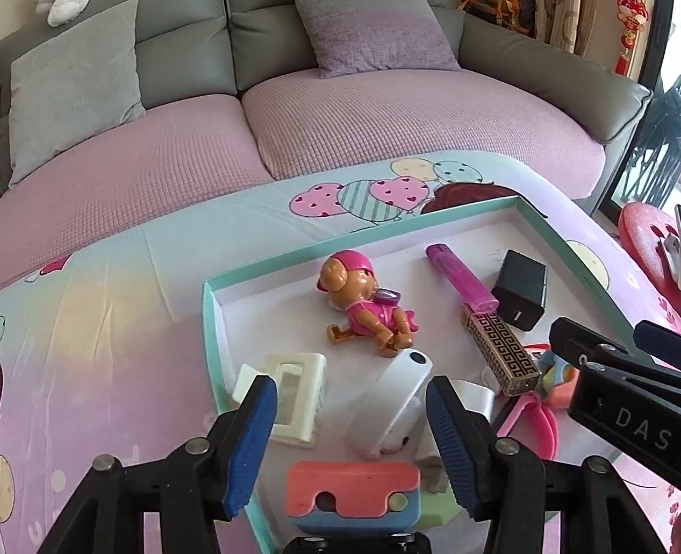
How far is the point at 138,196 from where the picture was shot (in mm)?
375

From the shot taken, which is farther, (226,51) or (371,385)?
(226,51)

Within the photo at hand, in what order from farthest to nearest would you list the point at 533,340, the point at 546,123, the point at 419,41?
the point at 419,41 → the point at 546,123 → the point at 533,340

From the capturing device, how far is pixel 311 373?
0.572 feet

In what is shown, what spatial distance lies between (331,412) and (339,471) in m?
0.043

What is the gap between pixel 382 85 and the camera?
595mm

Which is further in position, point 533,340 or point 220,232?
point 220,232

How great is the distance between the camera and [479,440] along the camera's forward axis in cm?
7.6

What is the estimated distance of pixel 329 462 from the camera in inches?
6.11

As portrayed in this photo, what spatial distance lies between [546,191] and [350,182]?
24.3 cm

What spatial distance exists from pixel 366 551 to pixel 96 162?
65.7 cm

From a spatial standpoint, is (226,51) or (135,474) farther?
(226,51)

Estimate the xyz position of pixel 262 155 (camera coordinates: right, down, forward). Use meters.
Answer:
(-0.123, -0.192, 0.486)

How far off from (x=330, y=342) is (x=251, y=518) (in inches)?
4.90

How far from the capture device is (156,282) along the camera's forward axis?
26.2 cm

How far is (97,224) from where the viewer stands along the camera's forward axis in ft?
1.132

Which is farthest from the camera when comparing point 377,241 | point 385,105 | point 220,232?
point 385,105

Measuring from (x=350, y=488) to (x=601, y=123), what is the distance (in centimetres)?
89.9

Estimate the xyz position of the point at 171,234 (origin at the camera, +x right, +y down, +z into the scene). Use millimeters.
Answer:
(-172, -46, 304)

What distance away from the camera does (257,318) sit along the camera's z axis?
0.233 m

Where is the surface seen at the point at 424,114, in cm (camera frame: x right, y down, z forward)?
(13.8, -27.2, 49.1)

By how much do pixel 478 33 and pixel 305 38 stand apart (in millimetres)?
588

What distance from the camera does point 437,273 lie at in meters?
0.255
